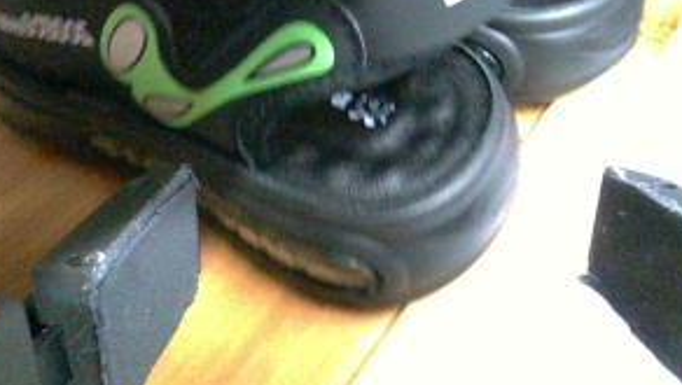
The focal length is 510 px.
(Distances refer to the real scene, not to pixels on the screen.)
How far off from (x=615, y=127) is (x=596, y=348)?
0.217ft

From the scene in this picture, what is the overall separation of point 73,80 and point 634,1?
6.01 inches

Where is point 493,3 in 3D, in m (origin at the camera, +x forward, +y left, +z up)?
(0.096, -0.030, 0.037)

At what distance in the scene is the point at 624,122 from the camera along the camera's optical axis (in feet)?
0.491

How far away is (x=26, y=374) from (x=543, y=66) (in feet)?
0.438

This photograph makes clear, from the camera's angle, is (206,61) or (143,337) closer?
(143,337)

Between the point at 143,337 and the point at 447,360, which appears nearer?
the point at 143,337

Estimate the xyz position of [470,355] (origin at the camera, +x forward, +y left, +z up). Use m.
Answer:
(0.118, -0.030, -0.037)

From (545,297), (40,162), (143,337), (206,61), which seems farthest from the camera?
(40,162)

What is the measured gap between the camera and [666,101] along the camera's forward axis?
156mm

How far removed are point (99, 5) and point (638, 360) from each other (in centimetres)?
14.6

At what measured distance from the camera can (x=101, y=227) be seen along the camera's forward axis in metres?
0.070

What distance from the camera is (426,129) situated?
0.113 metres

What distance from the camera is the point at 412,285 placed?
0.115 meters

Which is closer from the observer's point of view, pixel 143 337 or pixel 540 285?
pixel 143 337

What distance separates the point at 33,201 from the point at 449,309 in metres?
0.118

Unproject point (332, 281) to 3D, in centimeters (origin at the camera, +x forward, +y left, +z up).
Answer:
(11.7, 0.2, -2.0)

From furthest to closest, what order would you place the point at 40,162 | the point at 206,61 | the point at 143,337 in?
1. the point at 40,162
2. the point at 206,61
3. the point at 143,337

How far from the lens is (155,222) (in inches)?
3.01

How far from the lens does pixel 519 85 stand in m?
0.141

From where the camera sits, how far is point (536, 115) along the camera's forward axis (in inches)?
5.92

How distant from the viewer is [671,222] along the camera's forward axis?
71 mm

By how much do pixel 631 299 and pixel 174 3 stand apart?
3.92 inches
